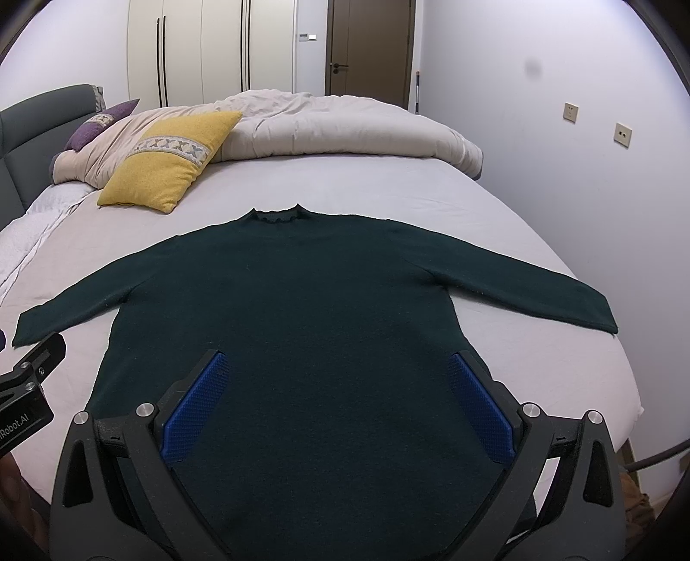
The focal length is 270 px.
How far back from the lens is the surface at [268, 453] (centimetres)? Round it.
19
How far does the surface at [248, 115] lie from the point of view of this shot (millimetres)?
834
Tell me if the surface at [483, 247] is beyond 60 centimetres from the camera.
Nope
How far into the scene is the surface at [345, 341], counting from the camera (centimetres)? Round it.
28
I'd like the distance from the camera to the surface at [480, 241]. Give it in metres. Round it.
0.44
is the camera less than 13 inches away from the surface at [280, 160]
Nope
